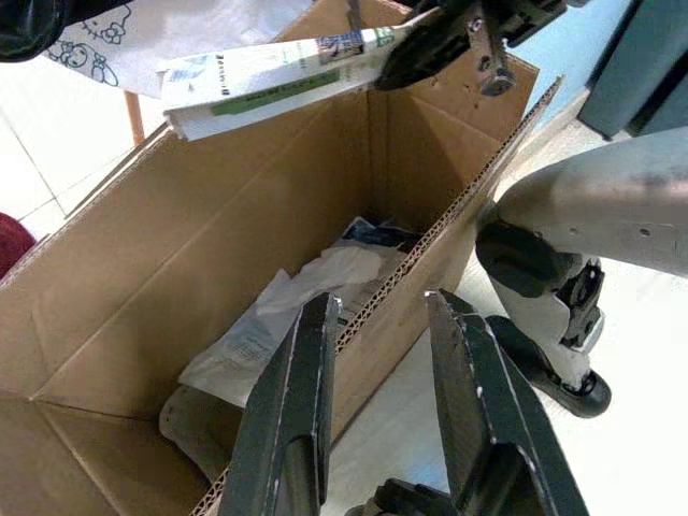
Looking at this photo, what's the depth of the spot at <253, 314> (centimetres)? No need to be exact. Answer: 52 cm
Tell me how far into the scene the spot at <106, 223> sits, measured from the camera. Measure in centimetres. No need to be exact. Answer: 31 cm
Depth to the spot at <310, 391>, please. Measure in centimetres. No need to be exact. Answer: 7 cm
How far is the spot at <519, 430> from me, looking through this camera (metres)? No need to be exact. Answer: 0.07 m
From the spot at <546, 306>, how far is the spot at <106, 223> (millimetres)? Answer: 377 mm
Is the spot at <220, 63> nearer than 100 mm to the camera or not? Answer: no
